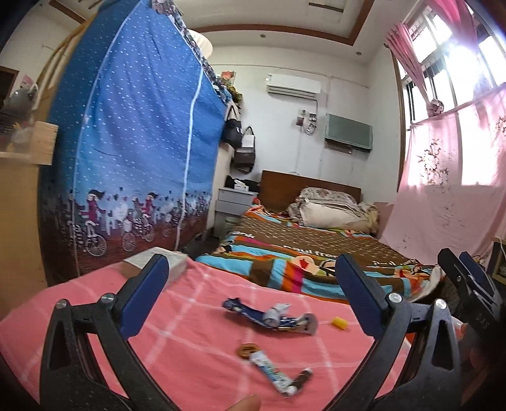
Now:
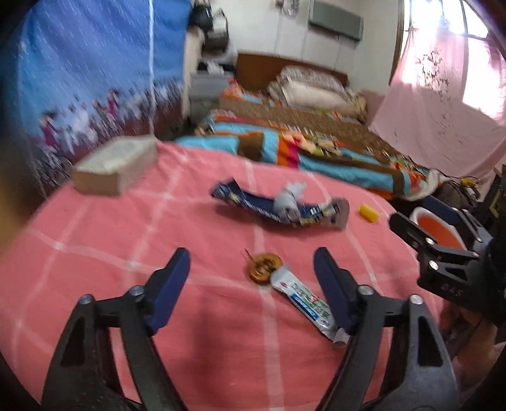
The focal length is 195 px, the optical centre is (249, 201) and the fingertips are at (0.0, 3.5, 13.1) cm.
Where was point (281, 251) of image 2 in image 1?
[262, 344]
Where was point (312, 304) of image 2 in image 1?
[275, 373]
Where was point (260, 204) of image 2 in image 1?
[253, 314]
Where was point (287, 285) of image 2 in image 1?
[260, 361]
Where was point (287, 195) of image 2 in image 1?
[273, 311]
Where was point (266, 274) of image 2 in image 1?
[248, 354]
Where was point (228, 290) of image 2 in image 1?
[221, 357]
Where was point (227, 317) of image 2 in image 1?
[217, 371]
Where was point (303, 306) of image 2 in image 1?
[267, 373]
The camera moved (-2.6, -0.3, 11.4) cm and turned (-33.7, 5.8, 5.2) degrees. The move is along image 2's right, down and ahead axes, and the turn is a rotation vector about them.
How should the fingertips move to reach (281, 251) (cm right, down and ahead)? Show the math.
In image 1: (262, 344)
Lens distortion: too large to triangulate
Depth by eye ~ 16.9 cm
Right of the camera ~ 2.8 cm
Down from the camera ~ 4.5 cm
From the fingertips = (right, down, depth) - fingertips = (2.8, 4.5, 16.9) - (0.0, 3.5, 13.1) = (2.8, 1.0, 3.8) cm
Is that point where the fingertips would close? no
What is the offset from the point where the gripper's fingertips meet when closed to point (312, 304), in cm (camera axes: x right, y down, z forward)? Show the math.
In image 1: (275, 373)
Lens distortion: too large to triangulate
Depth by eye ~ 12.5 cm
Right of the camera ~ 4.7 cm
Down from the camera ~ 7.6 cm
From the fingertips = (right, down, depth) - fingertips = (4.7, 7.6, 12.5) - (0.0, 3.5, 13.1) = (4.7, 4.1, -0.6) cm
Is that point where the fingertips would close? no
